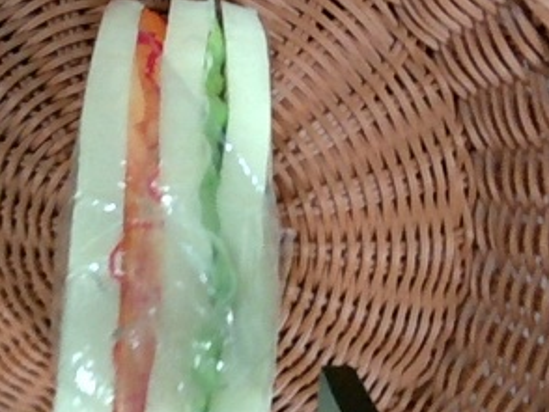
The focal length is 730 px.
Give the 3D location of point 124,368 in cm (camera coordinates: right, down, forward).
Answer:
(-3.2, 3.5, 15.7)

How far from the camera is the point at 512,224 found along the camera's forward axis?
23.5cm

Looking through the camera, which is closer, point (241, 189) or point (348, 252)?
point (241, 189)

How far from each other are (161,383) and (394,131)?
0.390ft

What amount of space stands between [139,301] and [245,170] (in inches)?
1.75

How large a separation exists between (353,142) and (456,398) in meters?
0.095

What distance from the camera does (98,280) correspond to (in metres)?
0.164

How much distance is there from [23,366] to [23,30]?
12.0 cm

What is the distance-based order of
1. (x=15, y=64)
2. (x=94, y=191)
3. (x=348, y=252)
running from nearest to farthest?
(x=94, y=191) < (x=15, y=64) < (x=348, y=252)

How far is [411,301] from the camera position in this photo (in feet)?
0.838

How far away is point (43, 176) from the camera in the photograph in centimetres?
24.0

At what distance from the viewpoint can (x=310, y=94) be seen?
231 mm

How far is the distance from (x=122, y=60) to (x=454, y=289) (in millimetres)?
139

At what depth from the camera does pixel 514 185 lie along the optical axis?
9.05 inches

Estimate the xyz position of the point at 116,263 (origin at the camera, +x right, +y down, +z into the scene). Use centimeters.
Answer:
(-3.6, 1.3, 16.6)

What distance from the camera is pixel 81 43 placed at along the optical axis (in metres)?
0.225

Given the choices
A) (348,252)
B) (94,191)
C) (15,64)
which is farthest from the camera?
(348,252)

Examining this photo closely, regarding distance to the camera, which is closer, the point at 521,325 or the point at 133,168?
the point at 133,168

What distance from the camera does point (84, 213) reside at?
0.173m

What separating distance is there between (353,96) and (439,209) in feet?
0.159

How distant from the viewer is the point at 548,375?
0.756 ft

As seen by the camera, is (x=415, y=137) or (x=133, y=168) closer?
(x=133, y=168)

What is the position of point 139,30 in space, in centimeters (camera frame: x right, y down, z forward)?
(-3.8, -4.9, 19.7)
